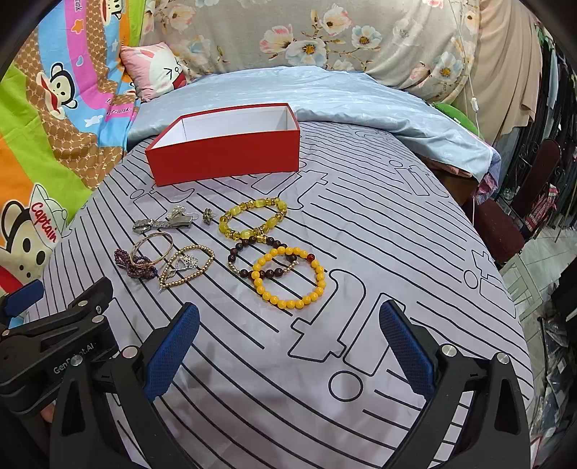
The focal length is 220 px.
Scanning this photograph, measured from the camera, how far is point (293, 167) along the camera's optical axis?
1.026 ft

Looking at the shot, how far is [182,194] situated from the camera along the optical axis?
28.7 cm

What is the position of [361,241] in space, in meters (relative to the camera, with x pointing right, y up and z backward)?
(0.077, 0.002, -0.232)

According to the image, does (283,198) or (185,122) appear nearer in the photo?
(283,198)

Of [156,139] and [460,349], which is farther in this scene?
[156,139]

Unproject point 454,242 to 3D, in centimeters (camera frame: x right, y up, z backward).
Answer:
(21.2, 0.0, -23.0)

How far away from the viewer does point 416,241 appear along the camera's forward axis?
0.23 meters

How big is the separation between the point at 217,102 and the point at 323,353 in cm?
64.2

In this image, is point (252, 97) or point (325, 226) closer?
point (325, 226)

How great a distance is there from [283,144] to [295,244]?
5.75 inches

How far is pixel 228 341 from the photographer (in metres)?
0.16

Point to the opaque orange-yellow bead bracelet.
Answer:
(289,277)

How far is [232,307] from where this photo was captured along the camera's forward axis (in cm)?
18.2

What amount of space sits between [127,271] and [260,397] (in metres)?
0.19

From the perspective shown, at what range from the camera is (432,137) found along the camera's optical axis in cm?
46.5

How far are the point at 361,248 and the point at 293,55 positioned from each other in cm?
121.9

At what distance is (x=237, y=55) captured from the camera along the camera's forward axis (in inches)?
34.07

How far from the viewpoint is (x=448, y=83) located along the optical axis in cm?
75.4
